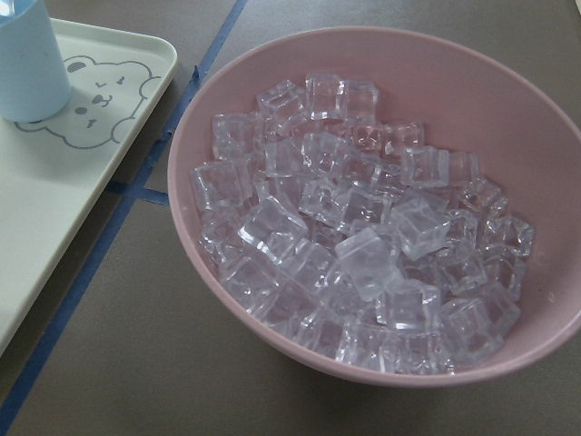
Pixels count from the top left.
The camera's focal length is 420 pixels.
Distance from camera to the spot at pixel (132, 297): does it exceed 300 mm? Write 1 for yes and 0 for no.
0
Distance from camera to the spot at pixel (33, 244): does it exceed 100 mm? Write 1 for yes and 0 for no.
1
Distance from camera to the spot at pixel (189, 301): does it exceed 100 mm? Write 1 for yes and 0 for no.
1
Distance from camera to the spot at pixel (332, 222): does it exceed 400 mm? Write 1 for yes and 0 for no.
0
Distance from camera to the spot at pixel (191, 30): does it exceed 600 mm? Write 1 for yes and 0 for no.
0
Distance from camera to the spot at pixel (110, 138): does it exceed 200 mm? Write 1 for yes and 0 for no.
1
